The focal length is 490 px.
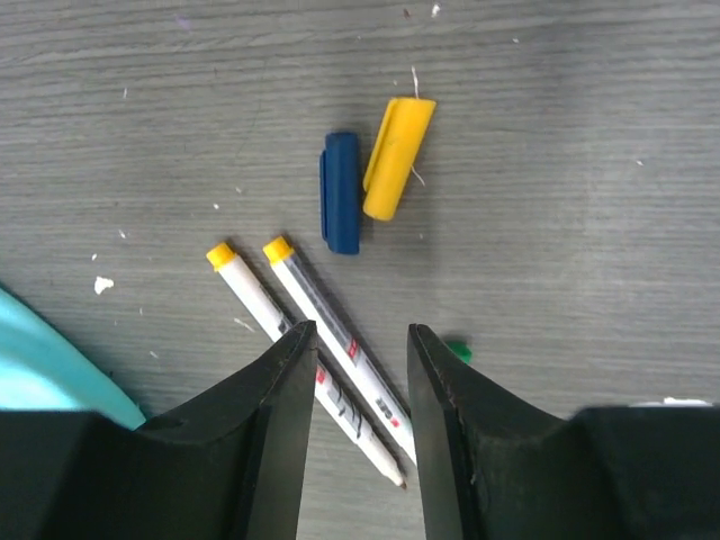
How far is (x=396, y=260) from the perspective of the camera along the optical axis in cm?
18.2

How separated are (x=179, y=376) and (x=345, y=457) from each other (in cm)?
8.4

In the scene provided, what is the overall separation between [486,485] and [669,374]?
16.4 cm

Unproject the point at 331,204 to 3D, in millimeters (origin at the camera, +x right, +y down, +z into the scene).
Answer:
(-10, -23, 169)

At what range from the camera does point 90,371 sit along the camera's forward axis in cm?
21.9

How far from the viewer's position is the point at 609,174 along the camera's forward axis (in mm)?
158

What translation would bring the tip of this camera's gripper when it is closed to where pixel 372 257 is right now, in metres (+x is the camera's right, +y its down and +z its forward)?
(0.005, -0.025, 0.034)

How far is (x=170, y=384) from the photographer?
0.22 meters

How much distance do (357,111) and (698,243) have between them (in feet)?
0.41

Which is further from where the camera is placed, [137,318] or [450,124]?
[137,318]

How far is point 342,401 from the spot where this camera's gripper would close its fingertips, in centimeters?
6.3

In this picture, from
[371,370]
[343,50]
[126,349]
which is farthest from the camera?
[126,349]

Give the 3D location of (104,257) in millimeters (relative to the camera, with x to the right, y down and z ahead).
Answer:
(-107, -5, 205)

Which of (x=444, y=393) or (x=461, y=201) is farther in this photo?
(x=461, y=201)

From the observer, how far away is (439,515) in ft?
0.26

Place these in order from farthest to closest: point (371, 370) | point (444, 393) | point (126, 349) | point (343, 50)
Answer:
point (126, 349) > point (371, 370) > point (343, 50) > point (444, 393)

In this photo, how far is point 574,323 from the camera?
0.18 m

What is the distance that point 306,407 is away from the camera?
11.7 cm

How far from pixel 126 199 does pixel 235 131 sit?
0.06 metres

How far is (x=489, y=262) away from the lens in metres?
0.18

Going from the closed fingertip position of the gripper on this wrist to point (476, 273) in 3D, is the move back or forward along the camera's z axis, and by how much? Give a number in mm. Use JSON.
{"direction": "forward", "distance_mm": 29}

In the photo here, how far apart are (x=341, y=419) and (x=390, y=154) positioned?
0.11m

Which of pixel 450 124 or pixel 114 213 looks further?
pixel 114 213

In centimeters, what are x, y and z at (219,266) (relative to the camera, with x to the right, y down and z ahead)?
(-5.3, -0.1, 18.5)

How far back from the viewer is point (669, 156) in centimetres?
15.3

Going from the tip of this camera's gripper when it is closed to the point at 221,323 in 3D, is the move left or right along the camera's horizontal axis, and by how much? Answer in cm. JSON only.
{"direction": "left", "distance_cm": 5.8}

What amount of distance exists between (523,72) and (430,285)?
0.08 metres
